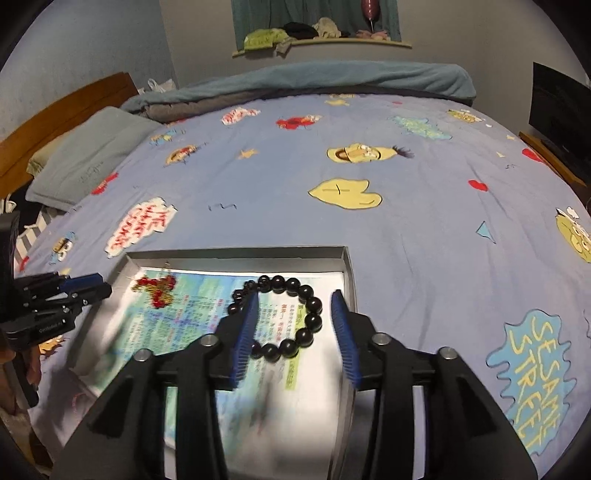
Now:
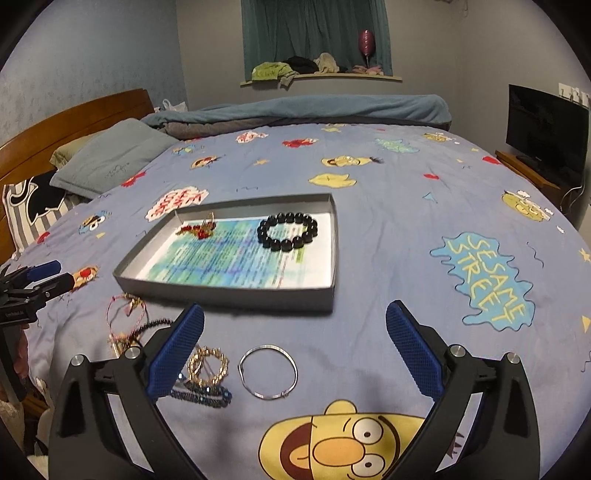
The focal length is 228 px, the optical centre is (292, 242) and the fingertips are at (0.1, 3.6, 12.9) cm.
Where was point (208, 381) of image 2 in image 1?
out of view
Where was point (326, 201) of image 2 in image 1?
[337, 257]
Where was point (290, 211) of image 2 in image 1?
[278, 272]
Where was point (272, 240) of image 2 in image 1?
[248, 342]
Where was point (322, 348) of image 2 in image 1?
out of view
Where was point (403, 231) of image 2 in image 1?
[459, 311]
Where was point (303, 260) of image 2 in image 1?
[297, 384]
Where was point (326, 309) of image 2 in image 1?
out of view
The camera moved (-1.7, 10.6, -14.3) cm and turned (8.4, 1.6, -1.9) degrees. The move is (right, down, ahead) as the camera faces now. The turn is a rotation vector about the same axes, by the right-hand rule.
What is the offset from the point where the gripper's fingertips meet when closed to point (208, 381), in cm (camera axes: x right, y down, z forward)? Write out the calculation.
Same point in image 1: out of view, so can't triangulate
Estimated depth ≈ 15.5 cm
Right of the camera ≈ -7.0 cm
Down from the camera ≈ 11.7 cm
Offset = (right, down, depth) − fingertips = (-7.0, 11.7, 15.5) − (0.1, 3.6, 12.9) = (-7.1, 8.1, 2.6) cm
Between the fingers? no
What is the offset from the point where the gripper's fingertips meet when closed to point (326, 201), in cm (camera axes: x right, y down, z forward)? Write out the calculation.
Same point in image 1: (337, 257)
Lens distortion: small
With the camera's turn undone = (337, 257) rotated by (-8.4, -1.6, 1.9) degrees = (330, 292)
Parallax in y = 292 − 201 = 91 px
Pixels from centre = 292 − 242 = 50 px
Depth = (focal length × move down − pixels from centre × move ahead) ÷ parallax = (228 × 10.6 − 50 × (-14.3)) ÷ 91 = (2416.8 − (-715)) ÷ 91 = 3131.8 ÷ 91 = 34.4 cm
Right of the camera = (x − centre x) × depth ÷ focal length = (326 − 292) × 34.4 ÷ 228 = 5.1 cm
Down from the camera = (y − centre y) × depth ÷ focal length = (201 − 242) × 34.4 ÷ 228 = -6.2 cm
Offset = (right, down, depth) − fingertips = (5.1, -6.2, 34.4) − (0.1, 3.6, 12.9) = (5.0, -9.8, 21.5) cm
Between the fingers? no
